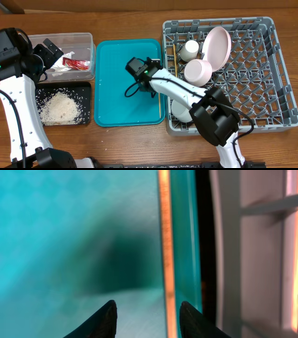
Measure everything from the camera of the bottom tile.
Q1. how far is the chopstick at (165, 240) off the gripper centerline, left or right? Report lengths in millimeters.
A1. right by 14 millimeters

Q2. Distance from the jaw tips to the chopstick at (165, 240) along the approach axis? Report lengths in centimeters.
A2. 3.9 centimeters

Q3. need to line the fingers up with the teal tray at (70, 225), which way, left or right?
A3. left

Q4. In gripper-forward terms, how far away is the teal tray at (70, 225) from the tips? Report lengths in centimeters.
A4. 3.7 centimeters

